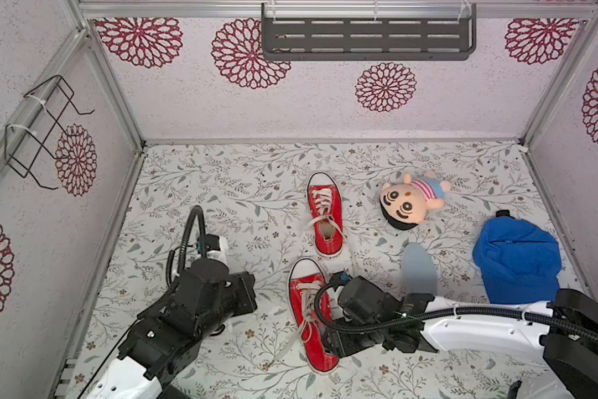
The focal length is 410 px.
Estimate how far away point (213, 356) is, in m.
0.85
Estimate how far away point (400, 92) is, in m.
1.17
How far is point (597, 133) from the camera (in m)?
0.99
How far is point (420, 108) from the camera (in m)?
1.21
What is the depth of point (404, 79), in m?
1.13
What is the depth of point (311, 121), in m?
1.24
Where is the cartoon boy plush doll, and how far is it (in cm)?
(405, 203), 98.7 cm
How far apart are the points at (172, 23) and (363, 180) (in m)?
0.63
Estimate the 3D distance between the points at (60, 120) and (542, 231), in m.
1.13
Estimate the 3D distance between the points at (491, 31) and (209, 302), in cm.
90.5
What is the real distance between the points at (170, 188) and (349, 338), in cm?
65.6
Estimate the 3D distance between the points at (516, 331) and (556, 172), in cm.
83.9
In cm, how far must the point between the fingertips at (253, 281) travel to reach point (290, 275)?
14.4
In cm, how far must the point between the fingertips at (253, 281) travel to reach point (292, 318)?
14.9
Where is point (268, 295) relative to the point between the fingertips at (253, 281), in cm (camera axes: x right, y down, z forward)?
1.3, 6.6, 13.7
